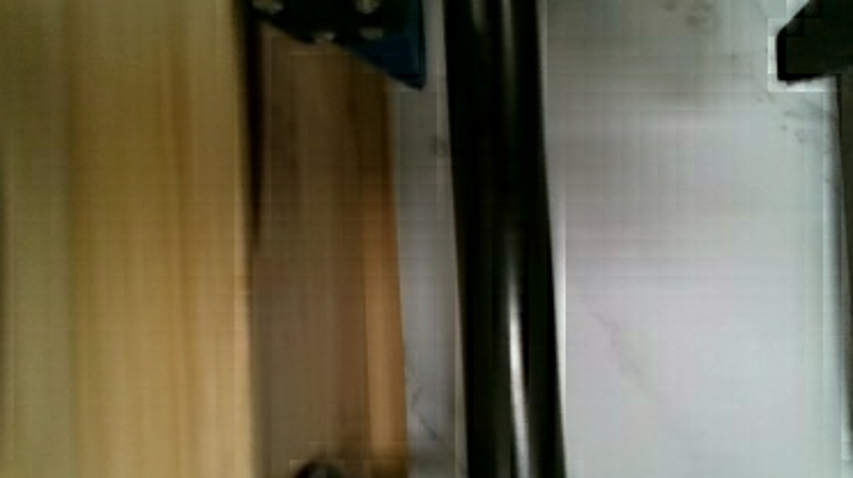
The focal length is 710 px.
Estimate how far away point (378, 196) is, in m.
0.229
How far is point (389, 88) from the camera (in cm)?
24.7
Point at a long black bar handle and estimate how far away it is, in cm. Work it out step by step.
Pixel: (516, 446)
Opposite edges: (460, 277), (550, 273)
Span in pixels = sqrt((550 - 460)^2 + (277 - 273)^2) = 90 px
True span: about 1.9 cm
Depth = focal length * true span / span in pixels = 710 * 1.9 / 90 = 15.0 cm
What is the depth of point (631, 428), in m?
0.234
